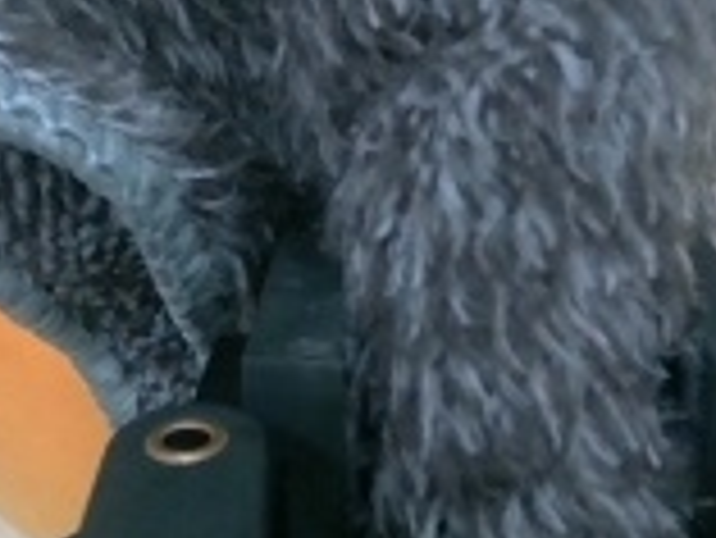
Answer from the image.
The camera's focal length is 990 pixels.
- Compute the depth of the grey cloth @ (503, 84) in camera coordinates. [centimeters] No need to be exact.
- It's roughly 8 centimeters from the lens.
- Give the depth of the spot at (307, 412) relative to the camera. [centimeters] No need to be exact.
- It's roughly 8 centimeters from the lens.
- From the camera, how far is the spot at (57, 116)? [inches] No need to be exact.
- Close to 3 inches.
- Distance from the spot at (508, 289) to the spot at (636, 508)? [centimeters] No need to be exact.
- ~2 centimeters
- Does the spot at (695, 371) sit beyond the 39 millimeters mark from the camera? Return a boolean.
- true
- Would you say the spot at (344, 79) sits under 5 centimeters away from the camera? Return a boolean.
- false
